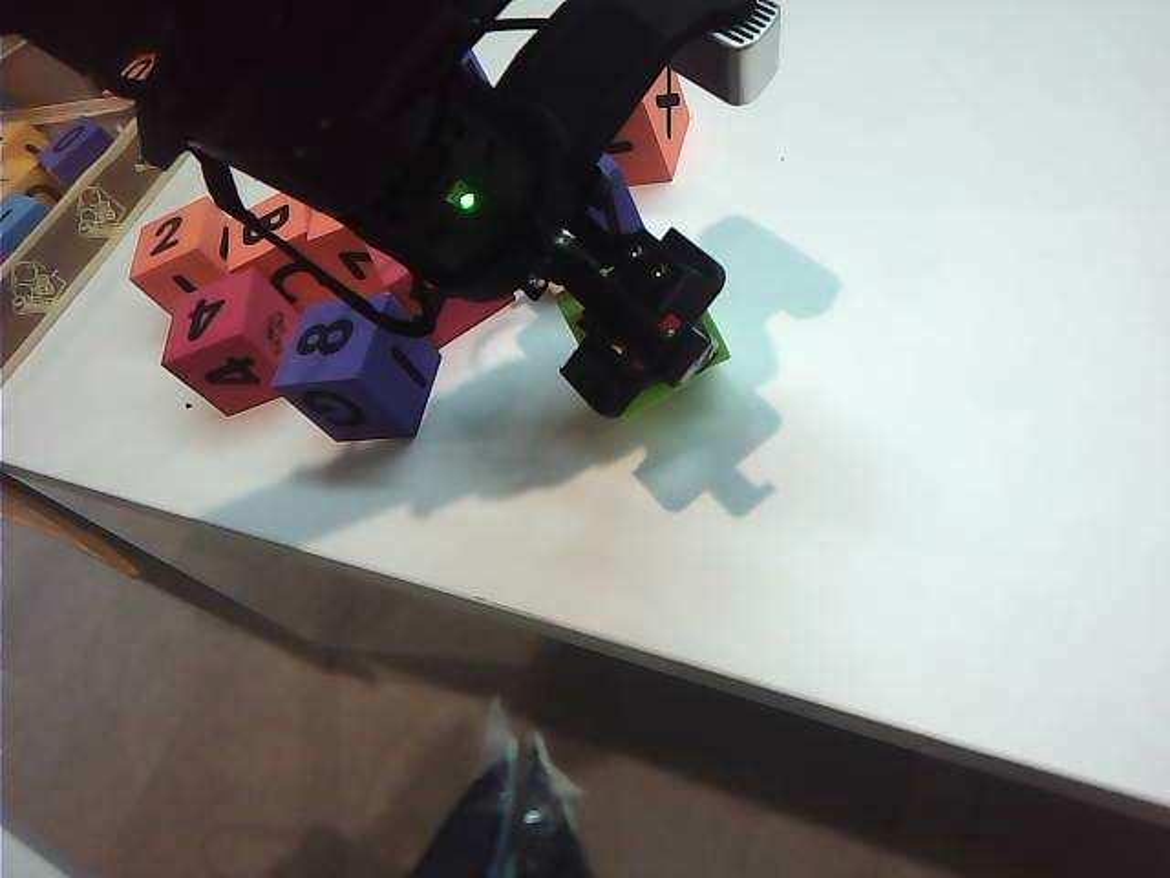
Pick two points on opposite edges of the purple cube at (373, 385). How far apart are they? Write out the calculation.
Actual size ≈ 6.9 cm
Edge pixels: (287, 348), (423, 407)
Apparent size = √((423 − 287)² + (407 − 348)²) = 148 px
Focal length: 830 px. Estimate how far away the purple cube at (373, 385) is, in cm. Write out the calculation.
Depth = focal length × actual size ÷ apparent size = 830 × 6.9 ÷ 148 = 38.7 cm
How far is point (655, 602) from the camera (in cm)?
31.5
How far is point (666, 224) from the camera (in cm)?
42.7
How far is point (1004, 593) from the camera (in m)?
0.272
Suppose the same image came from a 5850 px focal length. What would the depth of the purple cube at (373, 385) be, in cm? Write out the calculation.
Depth = focal length × actual size ÷ apparent size = 5850 × 6.9 ÷ 148 = 272.7 cm
